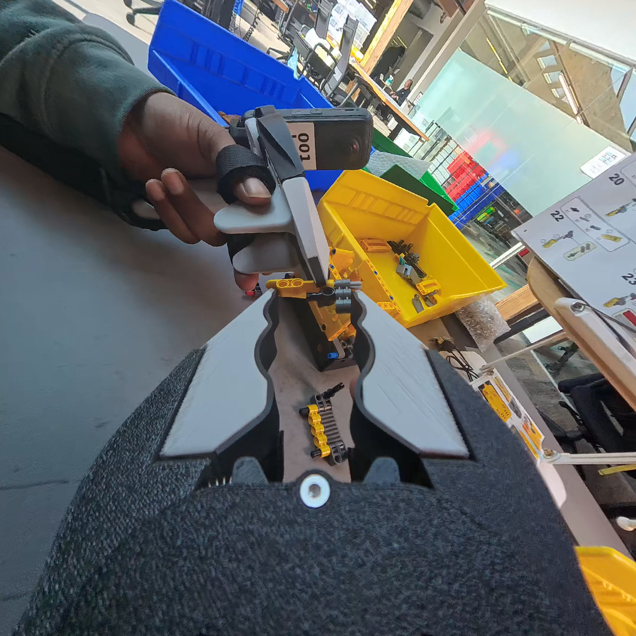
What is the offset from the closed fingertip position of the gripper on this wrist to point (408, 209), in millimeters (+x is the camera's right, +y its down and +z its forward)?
(167, -187, 341)

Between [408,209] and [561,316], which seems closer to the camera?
[561,316]

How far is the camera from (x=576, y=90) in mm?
3502

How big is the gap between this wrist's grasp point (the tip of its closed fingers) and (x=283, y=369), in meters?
0.105

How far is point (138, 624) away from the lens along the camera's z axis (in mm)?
37

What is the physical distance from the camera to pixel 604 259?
0.910 feet

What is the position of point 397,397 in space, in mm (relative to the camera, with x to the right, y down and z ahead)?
(23, 22, 76)

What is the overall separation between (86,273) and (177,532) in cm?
20.7

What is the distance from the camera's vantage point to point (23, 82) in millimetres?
162

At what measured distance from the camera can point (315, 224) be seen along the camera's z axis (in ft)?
0.494

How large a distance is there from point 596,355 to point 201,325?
393 mm

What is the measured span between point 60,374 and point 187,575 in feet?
0.533

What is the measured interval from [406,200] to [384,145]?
1.219 feet

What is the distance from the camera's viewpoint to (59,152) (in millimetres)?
199

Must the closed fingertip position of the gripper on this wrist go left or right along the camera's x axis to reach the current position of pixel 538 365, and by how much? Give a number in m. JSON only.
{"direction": "right", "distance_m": 2.505}

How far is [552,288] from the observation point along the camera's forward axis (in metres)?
0.304

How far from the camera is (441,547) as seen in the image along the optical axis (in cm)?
4.4

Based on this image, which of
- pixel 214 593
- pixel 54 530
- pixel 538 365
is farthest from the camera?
pixel 538 365

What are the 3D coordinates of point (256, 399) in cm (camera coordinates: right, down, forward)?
(-1.7, 2.3, 7.4)

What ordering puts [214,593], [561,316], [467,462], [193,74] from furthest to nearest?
[193,74] → [561,316] → [467,462] → [214,593]

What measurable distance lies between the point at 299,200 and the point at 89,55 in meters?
0.161

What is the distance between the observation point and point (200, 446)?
2.48 inches

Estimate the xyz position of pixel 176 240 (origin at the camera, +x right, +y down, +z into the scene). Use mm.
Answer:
(-132, -72, 249)

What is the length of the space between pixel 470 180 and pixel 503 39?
2069 mm

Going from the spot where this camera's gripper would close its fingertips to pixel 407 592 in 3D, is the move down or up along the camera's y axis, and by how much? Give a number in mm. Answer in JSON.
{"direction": "down", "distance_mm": 56}

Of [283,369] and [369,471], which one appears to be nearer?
[369,471]

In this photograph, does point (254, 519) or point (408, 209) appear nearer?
point (254, 519)
